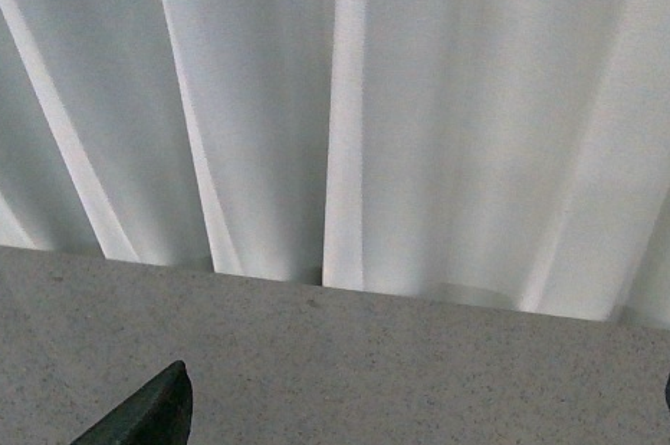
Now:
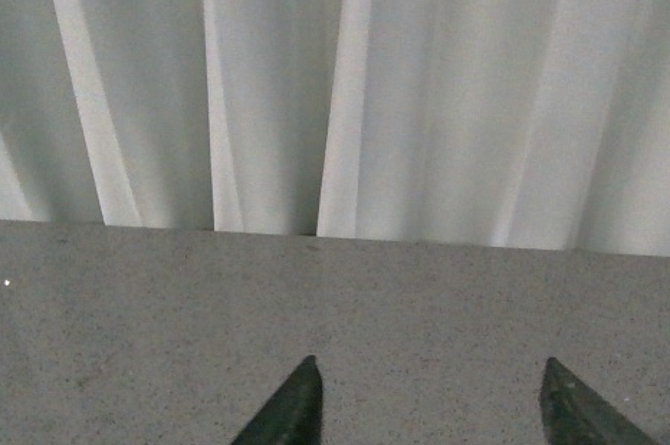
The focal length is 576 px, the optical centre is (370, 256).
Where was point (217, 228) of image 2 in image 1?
[216, 271]
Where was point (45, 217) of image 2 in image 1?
[46, 249]
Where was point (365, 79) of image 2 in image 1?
[364, 139]
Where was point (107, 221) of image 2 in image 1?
[107, 258]
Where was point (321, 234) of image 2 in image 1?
[325, 285]
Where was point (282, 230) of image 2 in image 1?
[284, 278]
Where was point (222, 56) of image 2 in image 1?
[197, 111]
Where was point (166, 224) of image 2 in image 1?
[165, 265]
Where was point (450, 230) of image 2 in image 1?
[475, 287]
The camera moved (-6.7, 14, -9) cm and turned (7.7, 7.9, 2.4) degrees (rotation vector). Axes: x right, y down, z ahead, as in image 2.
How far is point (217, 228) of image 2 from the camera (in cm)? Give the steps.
Match in image 1: (216, 271)
Lens distortion: small
With the camera's turn undone = (216, 271) rotated by (-7.7, -7.9, -2.4) degrees = (127, 361)
Disparity in y = 361 - 228 = 133 px
Pixels from centre = 361 - 256 = 105 px
Depth = (focal length · move down - pixels from centre · move ahead) / disparity = (576 · 14 - 105 · (-9)) / 133 = (8064 - (-945)) / 133 = 9009 / 133 = 67.7 cm
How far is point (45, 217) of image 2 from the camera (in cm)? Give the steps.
Match in image 1: (46, 249)
Lens distortion: small
With the camera's turn undone = (46, 249) rotated by (-7.7, -7.9, -2.4) degrees = (-70, 347)
Disparity in y = 347 - 217 = 130 px
Pixels from centre = 347 - 256 = 91 px
Depth = (focal length · move down - pixels from centre · move ahead) / disparity = (576 · 14 - 91 · (-9)) / 130 = (8064 - (-819)) / 130 = 8883 / 130 = 68.3 cm
